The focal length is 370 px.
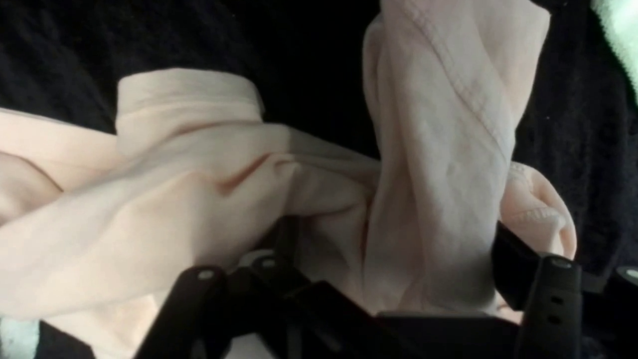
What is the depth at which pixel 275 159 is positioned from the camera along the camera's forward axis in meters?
0.149

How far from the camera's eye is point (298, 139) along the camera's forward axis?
6.13 inches

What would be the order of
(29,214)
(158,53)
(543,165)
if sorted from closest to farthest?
(29,214)
(158,53)
(543,165)

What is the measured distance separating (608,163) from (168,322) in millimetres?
235

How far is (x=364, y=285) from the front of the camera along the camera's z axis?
6.34 inches

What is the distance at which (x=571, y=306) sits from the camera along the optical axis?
0.091 meters

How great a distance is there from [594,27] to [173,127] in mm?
207

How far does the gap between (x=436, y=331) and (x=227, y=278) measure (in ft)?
0.209

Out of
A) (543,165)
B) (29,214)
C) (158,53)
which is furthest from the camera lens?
(543,165)

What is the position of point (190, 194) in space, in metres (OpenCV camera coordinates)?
(-0.049, 0.005, 0.137)

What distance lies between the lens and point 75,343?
0.587ft

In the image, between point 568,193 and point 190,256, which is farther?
point 568,193

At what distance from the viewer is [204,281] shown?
4.16 inches

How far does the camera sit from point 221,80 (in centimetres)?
15.2

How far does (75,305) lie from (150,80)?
0.089 meters

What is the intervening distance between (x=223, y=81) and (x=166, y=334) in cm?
10.2

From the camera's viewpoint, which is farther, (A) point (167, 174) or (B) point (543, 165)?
(B) point (543, 165)

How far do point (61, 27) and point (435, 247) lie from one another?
172mm

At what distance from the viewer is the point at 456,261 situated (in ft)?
0.452

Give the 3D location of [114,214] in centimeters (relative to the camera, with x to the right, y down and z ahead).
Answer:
(-7.4, 1.2, 13.1)

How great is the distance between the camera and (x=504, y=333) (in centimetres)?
9.0

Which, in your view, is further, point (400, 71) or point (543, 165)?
point (543, 165)

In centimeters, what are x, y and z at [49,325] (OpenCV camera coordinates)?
(-13.0, 6.9, 17.4)
